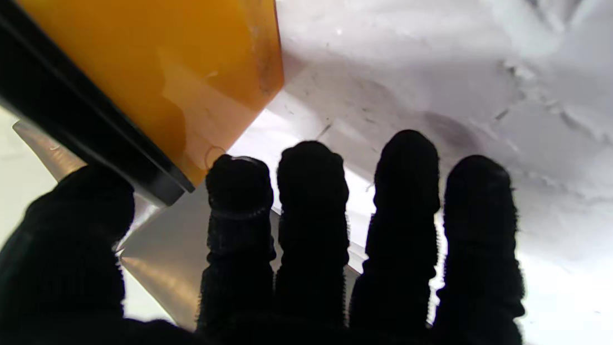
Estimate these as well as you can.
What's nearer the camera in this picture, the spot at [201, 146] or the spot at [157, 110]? the spot at [157, 110]
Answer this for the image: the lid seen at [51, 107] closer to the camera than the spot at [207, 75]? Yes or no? yes
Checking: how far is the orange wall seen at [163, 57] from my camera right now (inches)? roughly 3.0 inches
